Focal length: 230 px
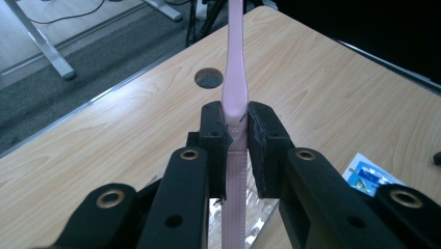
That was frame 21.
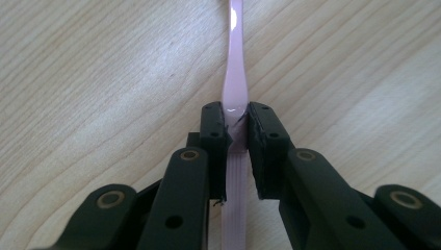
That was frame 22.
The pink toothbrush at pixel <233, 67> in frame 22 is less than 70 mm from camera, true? no
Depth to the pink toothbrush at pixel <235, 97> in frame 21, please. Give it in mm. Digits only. 97
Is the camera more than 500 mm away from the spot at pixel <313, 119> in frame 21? no
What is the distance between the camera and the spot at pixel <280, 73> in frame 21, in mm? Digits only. 392
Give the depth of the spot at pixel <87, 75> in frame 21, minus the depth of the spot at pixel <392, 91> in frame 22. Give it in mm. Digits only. 1071
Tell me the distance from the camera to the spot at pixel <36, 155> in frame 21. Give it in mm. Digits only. 303
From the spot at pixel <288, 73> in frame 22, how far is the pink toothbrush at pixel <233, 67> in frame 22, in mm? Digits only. 36
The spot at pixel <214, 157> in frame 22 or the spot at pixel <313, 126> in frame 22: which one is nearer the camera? spot at pixel <214, 157> in frame 22
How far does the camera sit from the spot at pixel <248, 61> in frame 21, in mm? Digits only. 405
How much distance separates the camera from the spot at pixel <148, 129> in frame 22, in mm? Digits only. 122
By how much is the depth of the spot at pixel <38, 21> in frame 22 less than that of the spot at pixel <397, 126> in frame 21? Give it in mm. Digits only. 229
